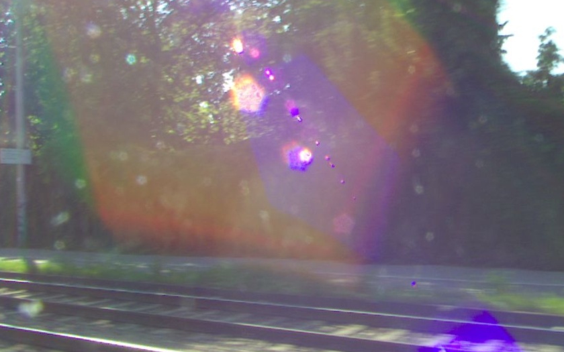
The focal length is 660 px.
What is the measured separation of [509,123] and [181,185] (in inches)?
391

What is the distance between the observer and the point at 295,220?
56.8ft

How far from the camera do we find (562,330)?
761 centimetres

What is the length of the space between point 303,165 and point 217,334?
9084mm

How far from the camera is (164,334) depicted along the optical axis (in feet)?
27.4

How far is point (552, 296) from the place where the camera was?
30.6ft

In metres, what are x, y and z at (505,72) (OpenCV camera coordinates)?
(5.15, -2.31, 14.83)

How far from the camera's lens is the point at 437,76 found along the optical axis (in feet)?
49.4

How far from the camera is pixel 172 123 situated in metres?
27.0

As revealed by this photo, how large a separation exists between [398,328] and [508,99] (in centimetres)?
739

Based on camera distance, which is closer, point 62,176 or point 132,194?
point 132,194

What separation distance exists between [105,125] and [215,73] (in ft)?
16.9

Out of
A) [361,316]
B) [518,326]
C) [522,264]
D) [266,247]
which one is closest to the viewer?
[518,326]

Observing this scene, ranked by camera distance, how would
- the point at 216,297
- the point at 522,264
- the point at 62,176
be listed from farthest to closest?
1. the point at 62,176
2. the point at 522,264
3. the point at 216,297

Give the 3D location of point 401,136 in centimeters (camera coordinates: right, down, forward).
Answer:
(272, -87, 1483)

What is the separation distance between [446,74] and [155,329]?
29.8 feet

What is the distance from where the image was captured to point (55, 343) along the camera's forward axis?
767 cm

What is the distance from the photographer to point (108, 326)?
926 centimetres

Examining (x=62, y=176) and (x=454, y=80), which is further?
(x=62, y=176)

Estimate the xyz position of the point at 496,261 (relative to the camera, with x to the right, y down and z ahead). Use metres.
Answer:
(4.64, 1.78, 13.74)

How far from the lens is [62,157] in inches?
888

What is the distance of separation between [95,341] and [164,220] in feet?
39.3

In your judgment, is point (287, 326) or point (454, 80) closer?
point (287, 326)
